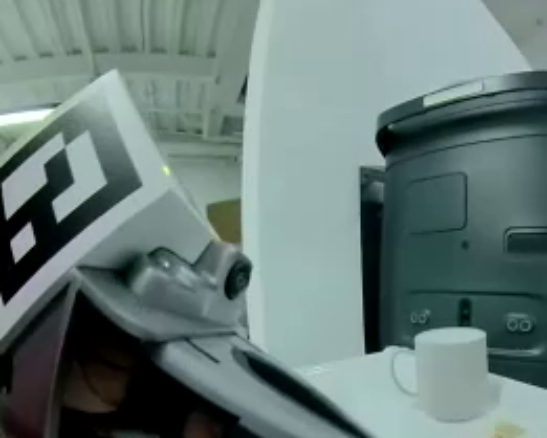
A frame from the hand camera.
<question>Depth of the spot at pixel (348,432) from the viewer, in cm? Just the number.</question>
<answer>9.5</answer>
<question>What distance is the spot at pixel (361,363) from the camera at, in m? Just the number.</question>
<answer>0.496</answer>
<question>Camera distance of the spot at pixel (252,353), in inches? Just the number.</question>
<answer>5.3</answer>
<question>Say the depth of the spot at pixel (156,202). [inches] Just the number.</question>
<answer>3.6</answer>
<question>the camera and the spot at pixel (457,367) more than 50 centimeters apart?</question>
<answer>no</answer>
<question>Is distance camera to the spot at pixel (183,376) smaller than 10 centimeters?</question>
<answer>yes</answer>
